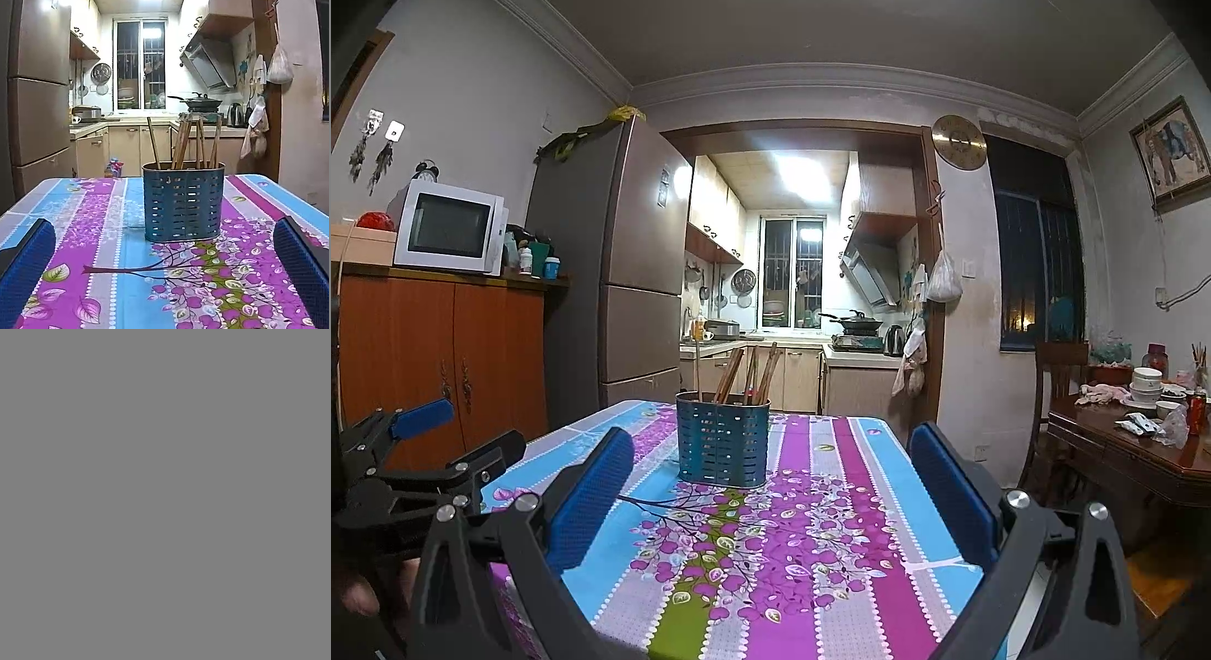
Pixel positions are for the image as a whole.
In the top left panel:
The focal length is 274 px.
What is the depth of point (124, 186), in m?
0.821
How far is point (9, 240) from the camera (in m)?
0.447
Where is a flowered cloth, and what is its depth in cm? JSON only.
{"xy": [120, 303], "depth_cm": 31.0}
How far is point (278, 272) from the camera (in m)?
0.362
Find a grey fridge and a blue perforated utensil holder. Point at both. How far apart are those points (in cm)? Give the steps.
Grey fridge: pixel (31, 60), depth ≈ 101.4 cm
Blue perforated utensil holder: pixel (184, 202), depth ≈ 47.4 cm
Offset across the image ≈ 73.5 cm
Depth offset = 101.4 - 47.4 = 54.0 cm
Total distance = sqrt(offset across the image^2 + depth offset^2) = sqrt(73.5^2 + 54.0^2) = 91.2 cm
